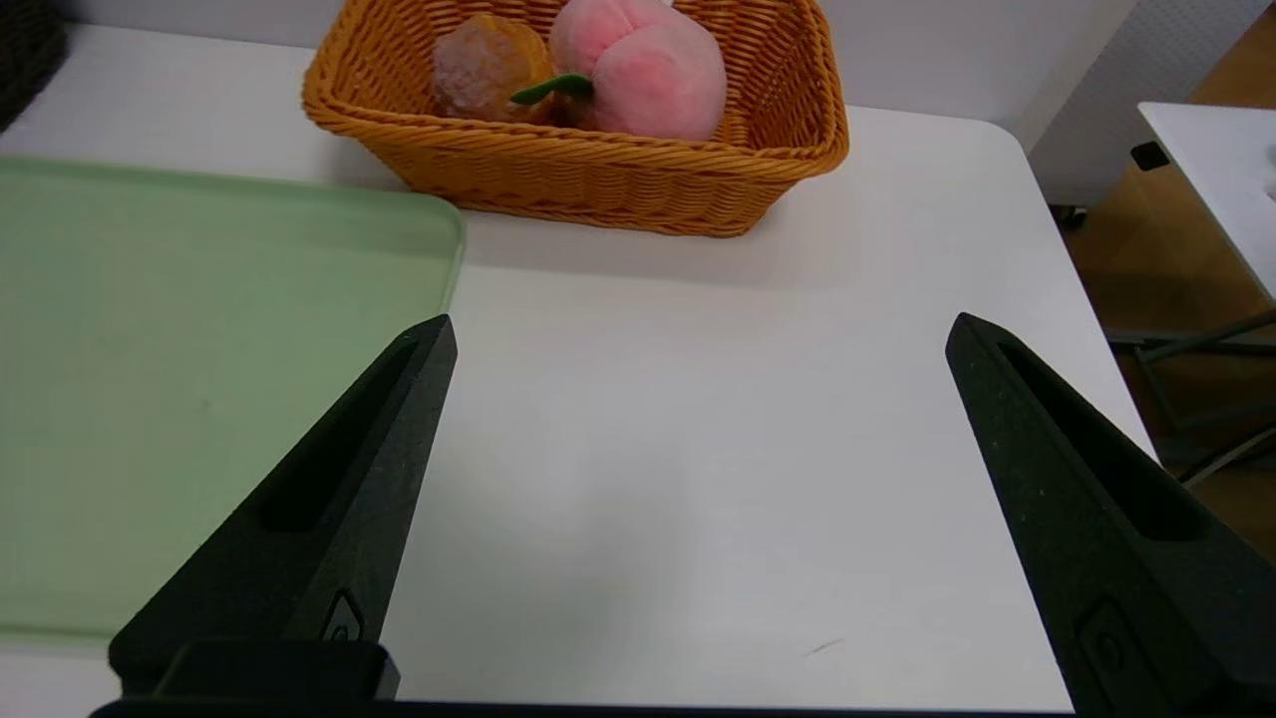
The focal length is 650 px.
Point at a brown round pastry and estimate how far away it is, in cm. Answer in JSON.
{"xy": [493, 61], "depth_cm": 38.0}
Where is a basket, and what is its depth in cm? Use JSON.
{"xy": [529, 171], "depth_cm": 37.1}
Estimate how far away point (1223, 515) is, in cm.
123.7
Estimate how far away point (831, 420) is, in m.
0.356
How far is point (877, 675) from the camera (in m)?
0.278
